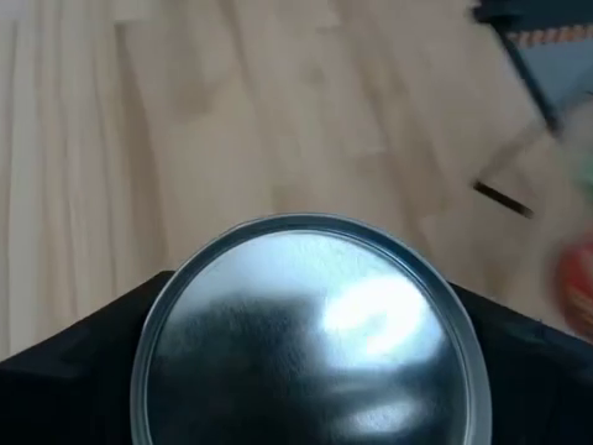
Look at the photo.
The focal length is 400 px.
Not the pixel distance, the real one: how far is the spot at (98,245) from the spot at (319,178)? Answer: ~22.8 centimetres.
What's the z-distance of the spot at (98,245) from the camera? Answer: ~36.4 centimetres.
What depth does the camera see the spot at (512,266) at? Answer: ~41.3 centimetres.
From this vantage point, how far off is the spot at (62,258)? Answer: ~35.4 centimetres.
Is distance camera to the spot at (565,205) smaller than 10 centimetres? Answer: Nope.
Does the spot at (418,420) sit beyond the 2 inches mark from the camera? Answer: Yep.
